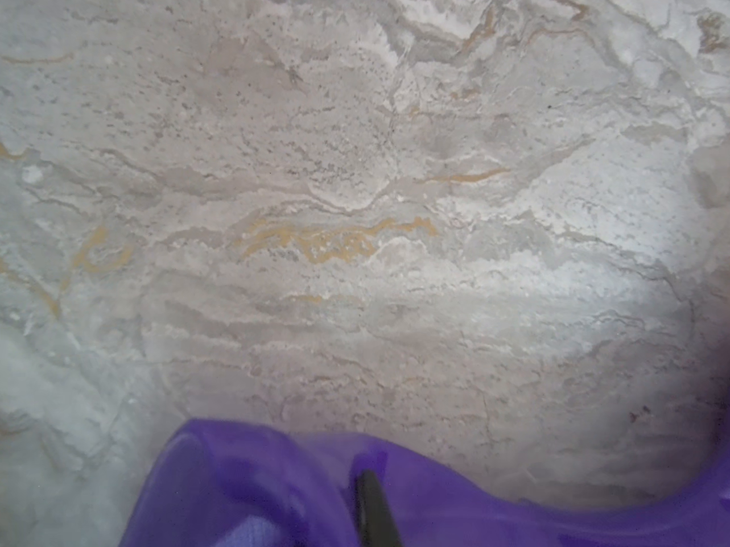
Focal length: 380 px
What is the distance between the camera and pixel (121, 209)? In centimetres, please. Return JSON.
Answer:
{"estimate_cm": 12.1}
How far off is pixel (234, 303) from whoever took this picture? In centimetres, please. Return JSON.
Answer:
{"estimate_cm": 12.9}
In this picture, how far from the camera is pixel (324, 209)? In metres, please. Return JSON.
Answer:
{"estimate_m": 0.137}
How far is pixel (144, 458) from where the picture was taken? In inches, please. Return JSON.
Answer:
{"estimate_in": 4.8}
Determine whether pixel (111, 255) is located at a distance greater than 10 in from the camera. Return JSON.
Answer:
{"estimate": false}
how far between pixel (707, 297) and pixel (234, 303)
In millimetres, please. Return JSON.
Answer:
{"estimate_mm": 208}
